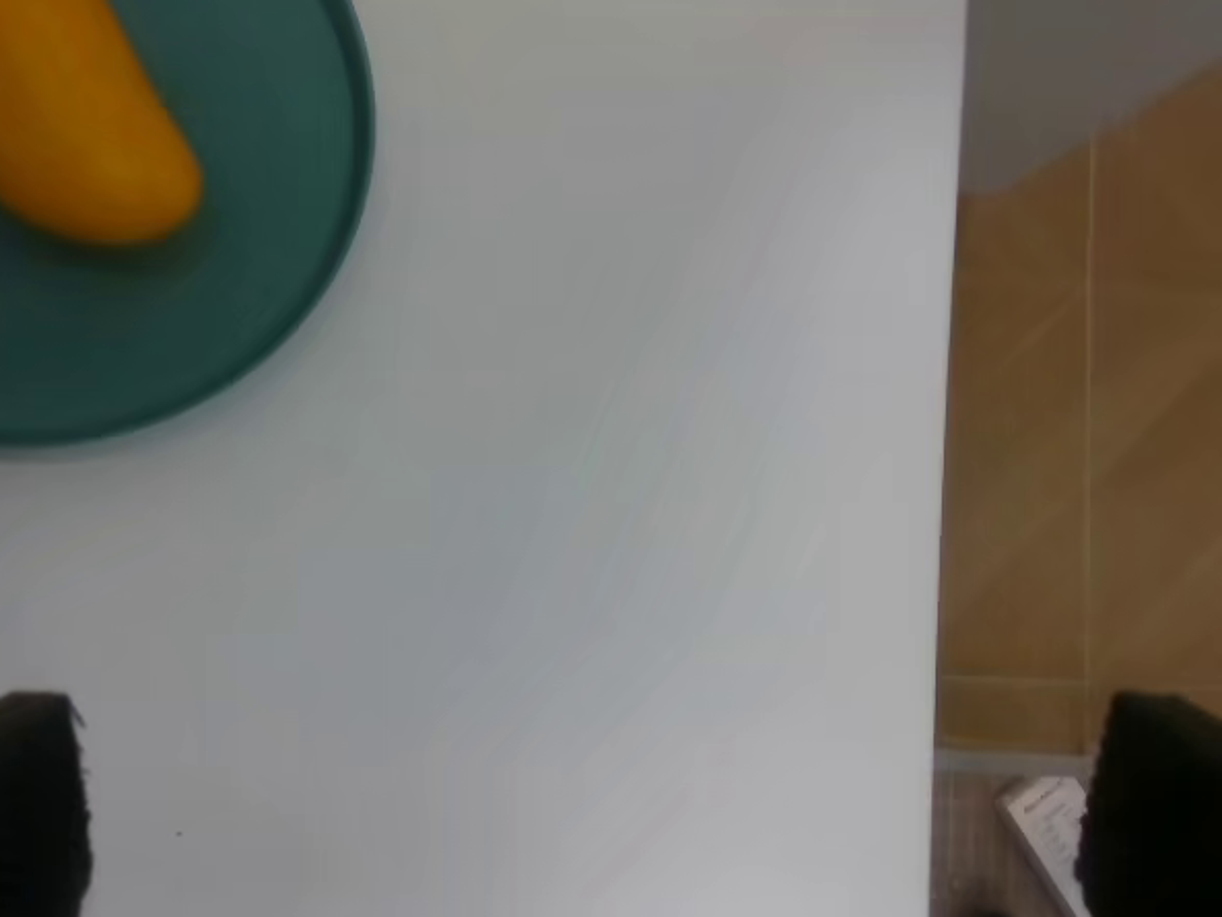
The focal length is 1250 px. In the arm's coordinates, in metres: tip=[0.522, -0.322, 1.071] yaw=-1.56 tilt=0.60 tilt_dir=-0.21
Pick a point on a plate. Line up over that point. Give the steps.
Plate: pixel (42, 341)
Going straight down, the gripper lands at: (407, 732)
Error right in the picture ≈ -0.124 m
Error up in the picture ≈ 0.129 m
Picture right, in the arm's axes = (cos(yaw), sin(yaw)) = (cos(-1.56), sin(-1.56)) = (0.011, -1.000)
Picture up, in the arm's axes = (-sin(yaw), cos(yaw)) = (1.000, 0.011)
Move = error right * picture right + error up * picture up = -0.124 * (0.011, -1.000) + 0.129 * (1.000, 0.011) = (0.128, 0.125) m
Goal = tip + move = (0.522, -0.322) + (0.128, 0.125) = (0.650, -0.197) m
Length of the move = sqrt(0.128^2 + 0.125^2) = 0.179 m
Lined up to begin with (within 0.02 m)? 0.179 >= 0.02, so no
